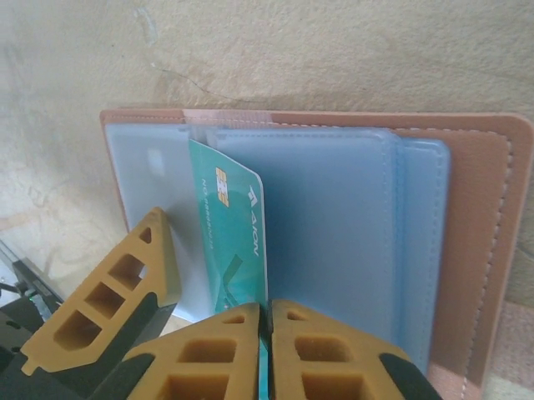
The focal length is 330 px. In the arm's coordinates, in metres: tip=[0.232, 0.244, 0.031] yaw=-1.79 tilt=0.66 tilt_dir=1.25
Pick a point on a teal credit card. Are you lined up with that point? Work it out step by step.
Teal credit card: at (234, 242)
Where the gripper would land if it went straight down: (302, 283)
Offset right in the picture: about -0.020 m
Offset up in the picture: about 0.013 m
Picture right, in the arm's axes = (cos(yaw), sin(yaw)) = (cos(-1.79), sin(-1.79)) = (-0.217, -0.976)
Picture up, in the arm's axes = (-sin(yaw), cos(yaw)) = (0.976, -0.217)
Move = offset right * picture right + offset up * picture up = -0.020 * (-0.217, -0.976) + 0.013 * (0.976, -0.217) = (0.017, 0.017) m
New position = tip + move = (0.232, 0.244) + (0.017, 0.017) = (0.249, 0.261) m
Length of the move = sqrt(0.017^2 + 0.017^2) = 0.024 m
Lined up (within 0.02 m)? 0.024 >= 0.02, so no
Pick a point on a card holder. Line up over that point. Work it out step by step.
Card holder: at (467, 208)
Where the gripper would land if it went straight down: (302, 283)
Offset right in the picture: about 0.039 m
Offset up in the picture: about 0.036 m
Picture right, in the arm's axes = (cos(yaw), sin(yaw)) = (cos(-1.79), sin(-1.79)) = (-0.217, -0.976)
Picture up, in the arm's axes = (-sin(yaw), cos(yaw)) = (0.976, -0.217)
Move = offset right * picture right + offset up * picture up = 0.039 * (-0.217, -0.976) + 0.036 * (0.976, -0.217) = (0.027, -0.046) m
New position = tip + move = (0.232, 0.244) + (0.027, -0.046) = (0.259, 0.198) m
Length of the move = sqrt(0.027^2 + (-0.046)^2) = 0.053 m
Already lined up (within 0.02 m)? 0.053 >= 0.02, so no
